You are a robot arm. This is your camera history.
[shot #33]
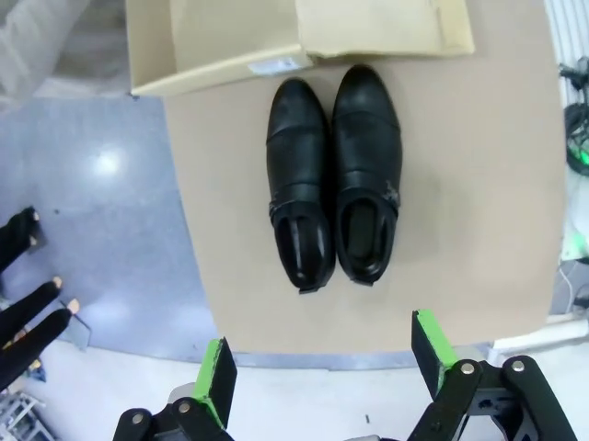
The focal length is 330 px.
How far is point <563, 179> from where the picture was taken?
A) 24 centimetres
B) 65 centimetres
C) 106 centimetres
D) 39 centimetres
D)
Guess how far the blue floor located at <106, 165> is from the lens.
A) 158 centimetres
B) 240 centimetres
A)
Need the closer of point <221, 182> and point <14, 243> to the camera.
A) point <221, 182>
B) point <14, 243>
A)
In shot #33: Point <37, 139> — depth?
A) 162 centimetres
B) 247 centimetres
A)
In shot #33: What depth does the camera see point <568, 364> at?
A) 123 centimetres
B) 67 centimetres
A)
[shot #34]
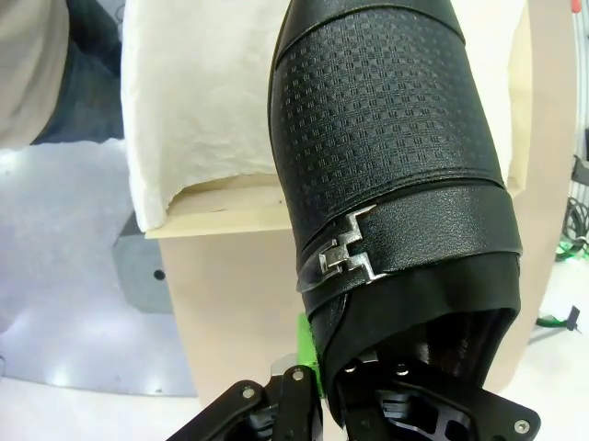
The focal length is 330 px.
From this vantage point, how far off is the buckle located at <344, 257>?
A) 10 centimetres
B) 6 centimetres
A)
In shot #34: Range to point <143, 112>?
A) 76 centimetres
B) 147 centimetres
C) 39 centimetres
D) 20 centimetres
D)
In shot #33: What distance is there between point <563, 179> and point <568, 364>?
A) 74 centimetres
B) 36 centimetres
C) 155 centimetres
C)
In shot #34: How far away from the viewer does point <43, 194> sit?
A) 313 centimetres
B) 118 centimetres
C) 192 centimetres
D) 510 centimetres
B)
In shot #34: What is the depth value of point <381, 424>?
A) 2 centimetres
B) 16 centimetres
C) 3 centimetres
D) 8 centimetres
D)
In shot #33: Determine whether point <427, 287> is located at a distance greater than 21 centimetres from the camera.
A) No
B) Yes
B)
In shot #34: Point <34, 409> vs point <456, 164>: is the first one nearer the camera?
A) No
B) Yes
A)
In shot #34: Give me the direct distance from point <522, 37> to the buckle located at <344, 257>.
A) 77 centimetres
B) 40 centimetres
B)
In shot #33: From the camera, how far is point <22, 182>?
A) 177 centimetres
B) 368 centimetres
A)
